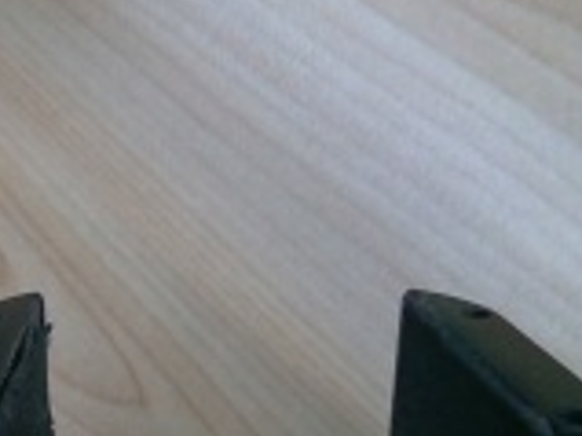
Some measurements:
The camera is separated from pixel (53,218) by 6.7 inches.
Pixel (254,412) lies at roughly 6.6 inches from the camera.
The distance from the camera to pixel (353,430) is 6.7 inches.
The depth of pixel (375,126) is 7.3 inches.
